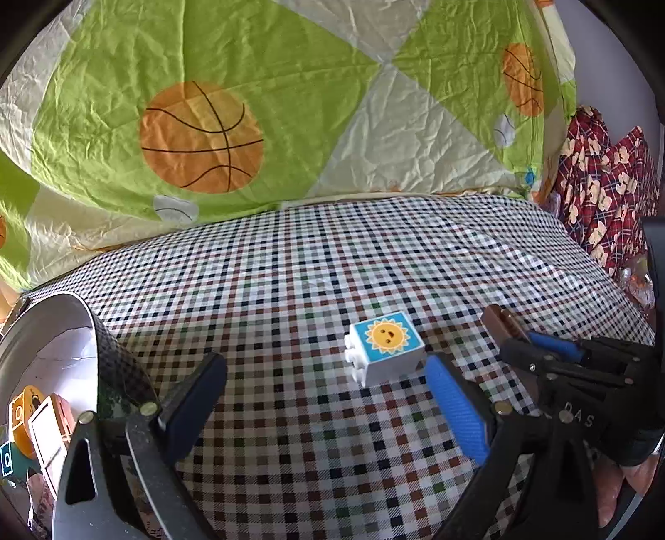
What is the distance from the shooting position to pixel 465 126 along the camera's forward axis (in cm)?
30.0

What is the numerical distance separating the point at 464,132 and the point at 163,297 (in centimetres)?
47.4

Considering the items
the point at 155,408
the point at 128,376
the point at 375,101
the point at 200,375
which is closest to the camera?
the point at 155,408

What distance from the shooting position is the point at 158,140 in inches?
8.72

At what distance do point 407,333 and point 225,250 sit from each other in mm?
227

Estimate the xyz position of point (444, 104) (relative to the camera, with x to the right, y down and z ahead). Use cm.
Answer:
(17.7, -26.5, 27.4)

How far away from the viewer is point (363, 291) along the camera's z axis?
0.730 ft

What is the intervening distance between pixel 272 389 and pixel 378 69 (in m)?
0.365

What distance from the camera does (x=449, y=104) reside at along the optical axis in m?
0.274

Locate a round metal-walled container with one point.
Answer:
(50, 327)

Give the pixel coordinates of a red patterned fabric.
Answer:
(602, 187)

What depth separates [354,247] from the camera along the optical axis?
27.7cm

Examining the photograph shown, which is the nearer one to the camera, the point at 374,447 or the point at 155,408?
the point at 155,408

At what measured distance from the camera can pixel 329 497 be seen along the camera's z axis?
101 mm

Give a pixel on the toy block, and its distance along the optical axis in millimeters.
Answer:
(384,347), 142 millimeters

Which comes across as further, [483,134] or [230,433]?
[483,134]

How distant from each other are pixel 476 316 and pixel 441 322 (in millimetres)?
36

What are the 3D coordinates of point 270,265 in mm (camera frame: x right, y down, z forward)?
(-56, -19, 259)

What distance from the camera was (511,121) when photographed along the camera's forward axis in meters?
0.293

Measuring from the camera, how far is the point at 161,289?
238 mm
